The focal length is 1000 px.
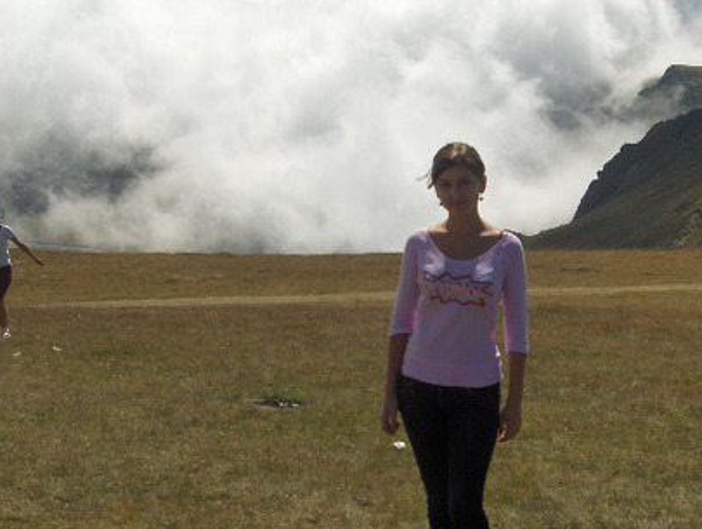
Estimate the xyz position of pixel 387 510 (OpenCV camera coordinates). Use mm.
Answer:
(429, 2902, 11670)

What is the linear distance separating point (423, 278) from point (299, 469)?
20.1 feet

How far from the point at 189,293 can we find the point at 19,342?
39880mm

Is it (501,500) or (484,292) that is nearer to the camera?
(484,292)

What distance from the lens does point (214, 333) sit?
93.5ft

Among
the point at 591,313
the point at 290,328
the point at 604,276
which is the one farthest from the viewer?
the point at 604,276

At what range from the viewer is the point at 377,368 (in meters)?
22.5

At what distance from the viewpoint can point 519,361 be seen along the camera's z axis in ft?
26.1

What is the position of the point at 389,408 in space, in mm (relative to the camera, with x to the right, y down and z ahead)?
(321, 1210, 8347)

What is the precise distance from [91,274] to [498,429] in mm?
70399

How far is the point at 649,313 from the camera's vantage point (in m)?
37.1

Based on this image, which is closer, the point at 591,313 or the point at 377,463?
the point at 377,463

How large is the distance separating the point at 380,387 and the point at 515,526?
9.18m

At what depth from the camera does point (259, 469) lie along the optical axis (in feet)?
44.2

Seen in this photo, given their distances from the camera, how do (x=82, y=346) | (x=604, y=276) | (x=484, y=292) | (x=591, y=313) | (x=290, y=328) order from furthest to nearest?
1. (x=604, y=276)
2. (x=591, y=313)
3. (x=290, y=328)
4. (x=82, y=346)
5. (x=484, y=292)

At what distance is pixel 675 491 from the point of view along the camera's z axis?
12.3 m

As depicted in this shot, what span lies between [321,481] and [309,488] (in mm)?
337

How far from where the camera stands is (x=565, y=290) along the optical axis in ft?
198

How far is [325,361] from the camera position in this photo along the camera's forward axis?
23.3 meters

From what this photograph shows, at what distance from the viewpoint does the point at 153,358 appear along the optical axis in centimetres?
2352

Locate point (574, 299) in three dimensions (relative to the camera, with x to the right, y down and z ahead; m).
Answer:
(11.22, 1.74, 49.38)

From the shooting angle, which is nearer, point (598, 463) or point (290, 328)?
point (598, 463)

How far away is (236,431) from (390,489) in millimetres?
4032
